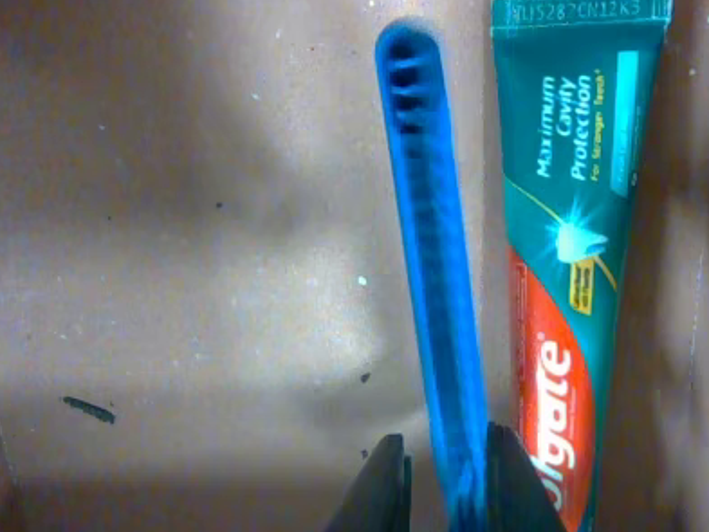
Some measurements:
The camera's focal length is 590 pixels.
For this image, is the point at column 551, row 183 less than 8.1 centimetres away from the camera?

No.

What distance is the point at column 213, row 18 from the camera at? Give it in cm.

Approximately 13.4 centimetres.

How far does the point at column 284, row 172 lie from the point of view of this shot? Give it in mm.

Approximately 141 millimetres.

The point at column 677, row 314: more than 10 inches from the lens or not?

No.

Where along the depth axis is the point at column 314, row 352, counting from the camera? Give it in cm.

Approximately 15.4 centimetres.

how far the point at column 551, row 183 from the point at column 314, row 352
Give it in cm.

Approximately 7.4 centimetres.

